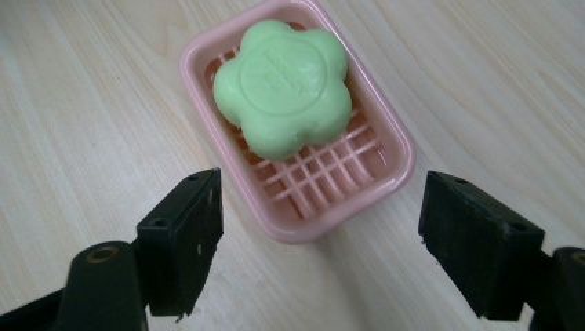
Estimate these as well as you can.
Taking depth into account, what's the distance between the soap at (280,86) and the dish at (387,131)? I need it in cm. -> Around 6.2 centimeters.
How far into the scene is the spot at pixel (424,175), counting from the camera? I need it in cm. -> Around 17.5 centimeters.
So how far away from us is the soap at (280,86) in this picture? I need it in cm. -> Around 13.0 centimeters.
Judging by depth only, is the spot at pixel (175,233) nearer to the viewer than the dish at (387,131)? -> Yes.
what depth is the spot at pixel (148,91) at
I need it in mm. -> Around 189 millimeters.
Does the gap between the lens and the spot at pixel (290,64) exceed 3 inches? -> Yes.
